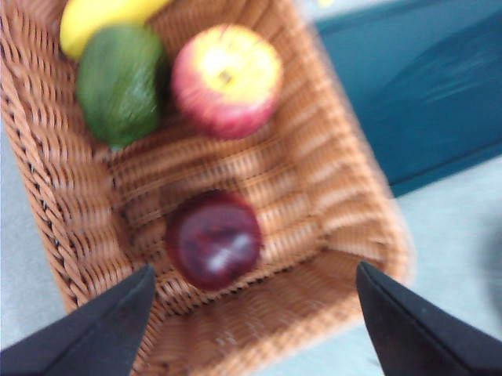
**Tool tip moves 16 cm along its heading. Still short of the dark purple round plum afterwards? Yes or no?**
no

**Which is closer to the end-of-arm tool, the red-and-yellow apple or the green fruit?**
the red-and-yellow apple

**Would you need to slide right to line up with the dark purple round plum? Yes or no?**
no

